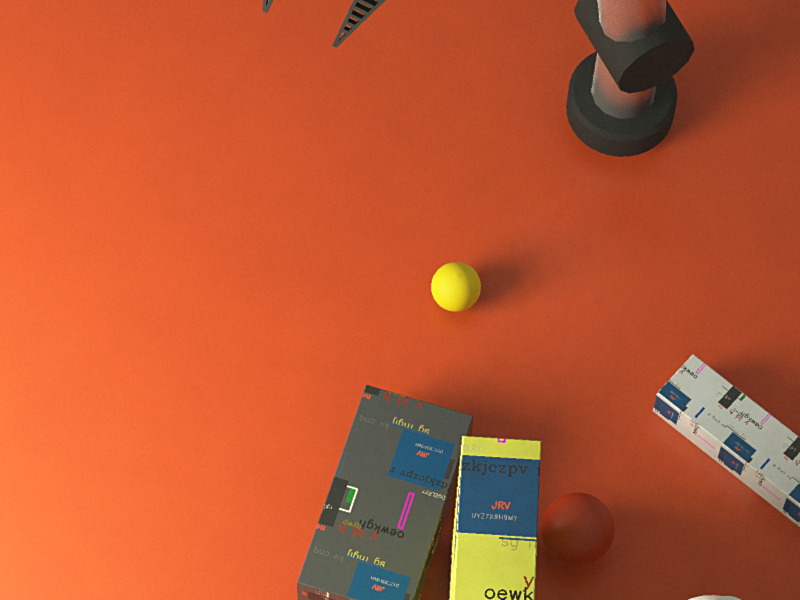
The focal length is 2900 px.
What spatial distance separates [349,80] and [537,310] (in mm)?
262

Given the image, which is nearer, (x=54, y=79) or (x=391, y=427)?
(x=391, y=427)

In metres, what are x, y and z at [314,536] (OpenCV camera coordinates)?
(-0.065, 0.179, 2.190)

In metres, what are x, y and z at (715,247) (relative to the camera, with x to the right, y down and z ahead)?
(0.258, -0.043, 2.370)

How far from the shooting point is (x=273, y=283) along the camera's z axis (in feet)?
7.70

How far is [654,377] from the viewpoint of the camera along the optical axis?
231.8 cm

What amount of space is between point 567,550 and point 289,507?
0.22 metres

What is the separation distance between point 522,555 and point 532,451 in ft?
0.26

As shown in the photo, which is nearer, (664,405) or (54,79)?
(664,405)

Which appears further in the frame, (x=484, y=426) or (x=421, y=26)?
(x=421, y=26)

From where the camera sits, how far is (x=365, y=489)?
2207 millimetres

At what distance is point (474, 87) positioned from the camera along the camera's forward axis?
2.43m

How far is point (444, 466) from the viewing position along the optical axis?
7.272 ft

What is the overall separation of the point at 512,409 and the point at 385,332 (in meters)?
0.12

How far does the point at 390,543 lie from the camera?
86.16 inches

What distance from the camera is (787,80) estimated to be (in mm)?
2439

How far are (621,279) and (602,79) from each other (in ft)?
0.54

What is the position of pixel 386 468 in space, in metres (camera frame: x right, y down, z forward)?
(-0.010, 0.129, 2.215)

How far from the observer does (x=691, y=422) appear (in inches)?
89.22

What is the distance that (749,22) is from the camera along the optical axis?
246.3cm

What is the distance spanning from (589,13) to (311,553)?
1.584ft
